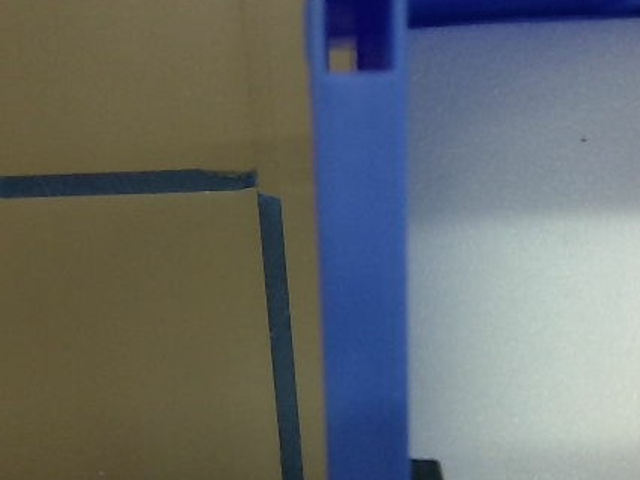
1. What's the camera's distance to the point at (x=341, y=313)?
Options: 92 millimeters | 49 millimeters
92 millimeters
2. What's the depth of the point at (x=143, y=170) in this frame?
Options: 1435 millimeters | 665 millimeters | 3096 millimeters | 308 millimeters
308 millimeters
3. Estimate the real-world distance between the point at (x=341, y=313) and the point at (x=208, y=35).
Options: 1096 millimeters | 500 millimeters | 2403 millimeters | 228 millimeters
228 millimeters
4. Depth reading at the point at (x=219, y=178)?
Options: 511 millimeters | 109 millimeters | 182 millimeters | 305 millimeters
305 millimeters
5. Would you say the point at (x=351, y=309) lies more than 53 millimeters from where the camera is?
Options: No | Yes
Yes
